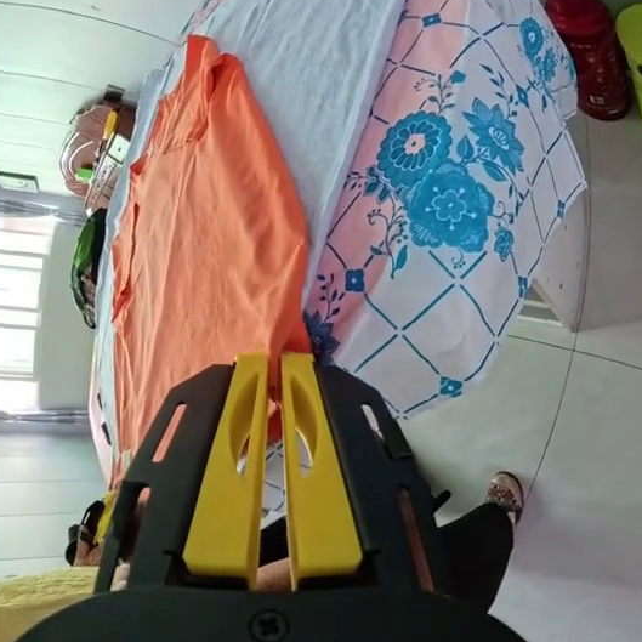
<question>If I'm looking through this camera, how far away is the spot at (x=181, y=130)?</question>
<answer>449 millimetres.</answer>
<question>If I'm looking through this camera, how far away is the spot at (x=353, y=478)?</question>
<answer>71 millimetres.</answer>
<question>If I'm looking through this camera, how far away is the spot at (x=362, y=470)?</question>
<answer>74 millimetres.</answer>
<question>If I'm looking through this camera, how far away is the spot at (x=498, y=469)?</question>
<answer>728 millimetres.</answer>
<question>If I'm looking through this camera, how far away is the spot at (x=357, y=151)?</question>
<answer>182 millimetres.</answer>
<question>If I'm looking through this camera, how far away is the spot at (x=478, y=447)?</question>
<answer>777 millimetres.</answer>
